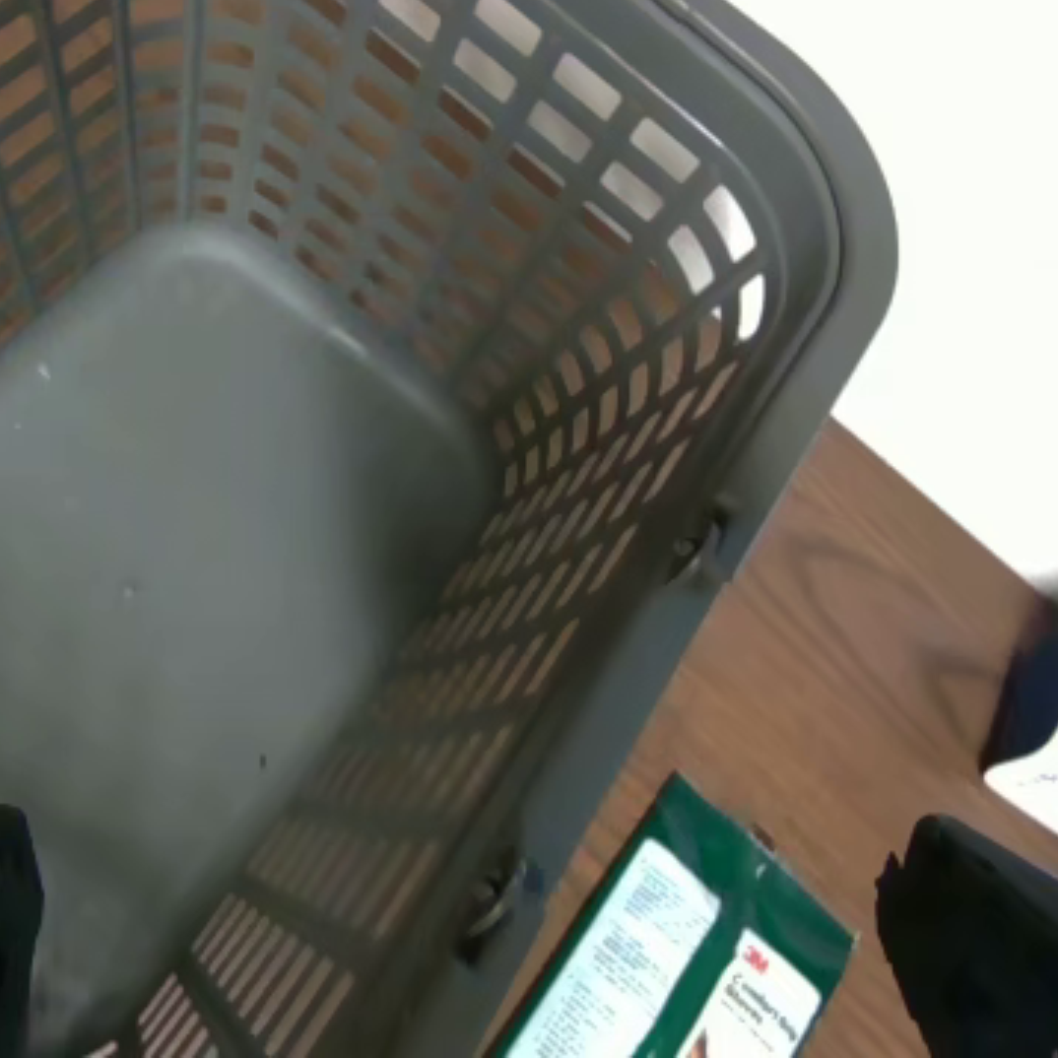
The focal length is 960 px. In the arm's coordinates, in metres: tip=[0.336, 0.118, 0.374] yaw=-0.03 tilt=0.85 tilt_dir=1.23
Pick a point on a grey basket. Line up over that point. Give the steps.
Grey basket: at (261, 583)
Spot straight below the gripper: (193, 863)
Error right in the image ≈ 0.019 m
Error up in the image ≈ 0.133 m
Image right, in the arm's axes = (cos(yaw), sin(yaw)) = (cos(-0.03), sin(-0.03)) = (1.000, -0.030)
Image up, in the arm's axes = (-sin(yaw), cos(yaw)) = (0.030, 1.000)
Move = error right × image right + error up × image up = 0.019 × (1.000, -0.030) + 0.133 × (0.030, 1.000) = (0.023, 0.132) m
New position = tip + move = (0.336, 0.118) + (0.023, 0.132) = (0.359, 0.250) m
Length of the move = √(0.023² + 0.132²) = 0.134 m
Lined up before the move (within 0.02 m)? 0.134 ≥ 0.02, so no
